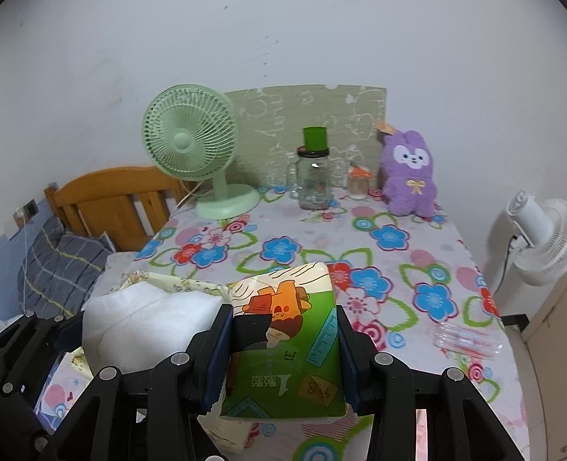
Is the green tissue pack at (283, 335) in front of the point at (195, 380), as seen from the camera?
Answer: no
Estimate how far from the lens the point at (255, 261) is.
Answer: Approximately 441 mm.
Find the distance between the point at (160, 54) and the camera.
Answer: Roughly 520 mm.
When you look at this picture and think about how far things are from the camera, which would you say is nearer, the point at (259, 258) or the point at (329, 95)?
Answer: The point at (259, 258), I think.
